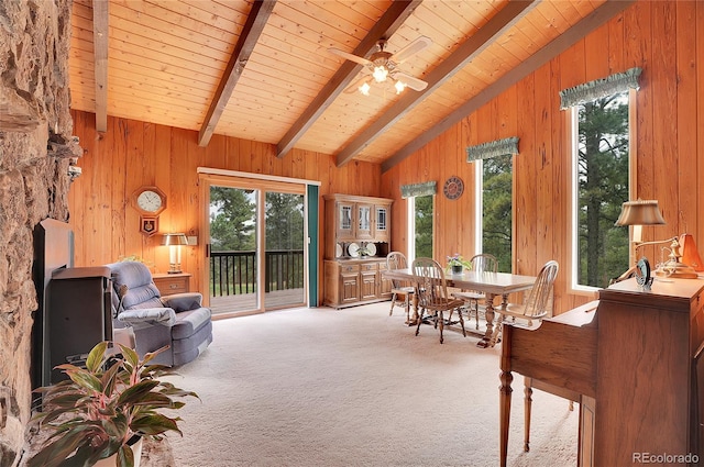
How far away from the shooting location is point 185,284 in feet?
14.7

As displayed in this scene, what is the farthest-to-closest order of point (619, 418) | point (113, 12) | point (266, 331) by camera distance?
point (266, 331)
point (113, 12)
point (619, 418)

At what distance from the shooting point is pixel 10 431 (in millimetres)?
1104

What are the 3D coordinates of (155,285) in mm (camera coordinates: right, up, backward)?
(-2415, -636, -4164)

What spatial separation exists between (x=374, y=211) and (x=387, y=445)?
481 cm

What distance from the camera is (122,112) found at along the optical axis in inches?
172

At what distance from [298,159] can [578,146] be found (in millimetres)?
4172

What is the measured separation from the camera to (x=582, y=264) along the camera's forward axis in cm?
429

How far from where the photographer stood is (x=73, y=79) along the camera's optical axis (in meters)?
3.70

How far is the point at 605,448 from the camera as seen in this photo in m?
1.42

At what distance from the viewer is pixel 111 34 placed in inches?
129

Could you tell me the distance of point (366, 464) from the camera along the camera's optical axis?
191 centimetres

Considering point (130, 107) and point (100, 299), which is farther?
point (130, 107)

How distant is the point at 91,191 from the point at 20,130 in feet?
13.4

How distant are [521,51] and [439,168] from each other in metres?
2.06

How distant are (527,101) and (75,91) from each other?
5.68 meters

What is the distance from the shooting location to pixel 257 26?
3.20 metres

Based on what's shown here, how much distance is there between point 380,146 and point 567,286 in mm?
3841

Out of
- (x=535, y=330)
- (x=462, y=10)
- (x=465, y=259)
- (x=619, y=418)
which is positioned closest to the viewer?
(x=619, y=418)

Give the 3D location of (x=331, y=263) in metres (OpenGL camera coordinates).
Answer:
(-0.36, -0.53, -6.03)

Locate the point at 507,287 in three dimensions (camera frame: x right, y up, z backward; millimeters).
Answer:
(1648, -571, -3584)

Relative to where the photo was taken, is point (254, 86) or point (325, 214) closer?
point (254, 86)

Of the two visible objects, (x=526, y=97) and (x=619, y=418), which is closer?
(x=619, y=418)
